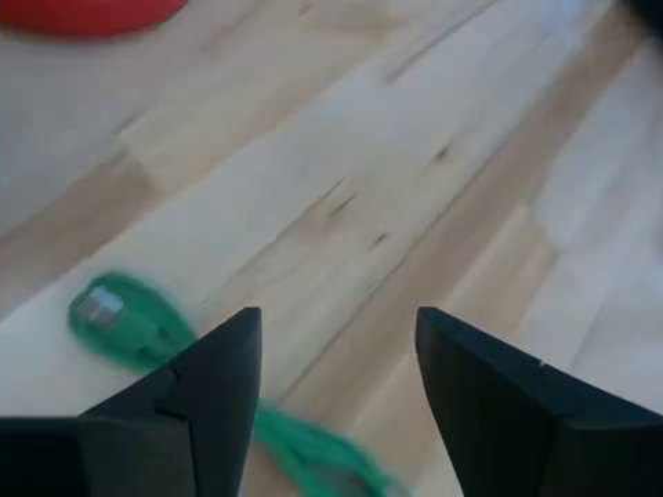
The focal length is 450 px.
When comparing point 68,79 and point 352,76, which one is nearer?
point 68,79

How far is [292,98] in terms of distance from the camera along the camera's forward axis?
0.788 feet

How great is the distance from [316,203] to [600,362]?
20.9 centimetres

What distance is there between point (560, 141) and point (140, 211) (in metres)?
0.292

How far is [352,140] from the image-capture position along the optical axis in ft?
0.824

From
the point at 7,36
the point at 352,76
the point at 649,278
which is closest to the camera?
the point at 7,36

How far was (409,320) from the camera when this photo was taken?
0.777 feet

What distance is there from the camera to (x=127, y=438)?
0.041 meters

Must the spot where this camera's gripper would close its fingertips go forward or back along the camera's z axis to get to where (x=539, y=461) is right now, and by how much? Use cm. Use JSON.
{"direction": "back", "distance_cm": 4.7}

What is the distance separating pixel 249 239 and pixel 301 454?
0.325 feet

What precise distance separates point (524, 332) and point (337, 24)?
0.701ft

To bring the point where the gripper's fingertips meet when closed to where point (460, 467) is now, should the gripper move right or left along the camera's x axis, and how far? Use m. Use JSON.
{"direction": "right", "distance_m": 0.022}

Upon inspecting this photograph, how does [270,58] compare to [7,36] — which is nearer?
[7,36]

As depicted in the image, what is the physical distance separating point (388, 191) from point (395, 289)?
0.182 ft

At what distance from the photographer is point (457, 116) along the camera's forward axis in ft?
0.960

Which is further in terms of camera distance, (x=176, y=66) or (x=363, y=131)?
(x=363, y=131)

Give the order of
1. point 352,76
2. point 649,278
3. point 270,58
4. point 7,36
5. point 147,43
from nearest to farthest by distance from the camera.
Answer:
point 7,36 → point 147,43 → point 270,58 → point 352,76 → point 649,278

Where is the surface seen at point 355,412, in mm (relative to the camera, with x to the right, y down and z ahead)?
(11, 77, 210)

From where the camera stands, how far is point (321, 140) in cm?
24.2

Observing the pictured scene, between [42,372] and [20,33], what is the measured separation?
0.146 metres

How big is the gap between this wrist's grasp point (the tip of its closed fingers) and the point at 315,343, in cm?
10.4

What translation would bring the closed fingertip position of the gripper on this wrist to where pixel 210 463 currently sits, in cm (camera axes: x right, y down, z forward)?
(-2.1, 1.2, -4.4)

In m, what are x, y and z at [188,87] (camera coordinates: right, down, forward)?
(-0.070, -0.079, 0.215)

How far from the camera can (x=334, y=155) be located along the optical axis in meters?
0.243

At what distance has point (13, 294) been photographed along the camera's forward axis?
16.1 centimetres

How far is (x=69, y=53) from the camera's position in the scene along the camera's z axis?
0.194m

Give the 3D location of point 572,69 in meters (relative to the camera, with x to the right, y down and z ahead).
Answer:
(0.189, -0.141, 0.364)
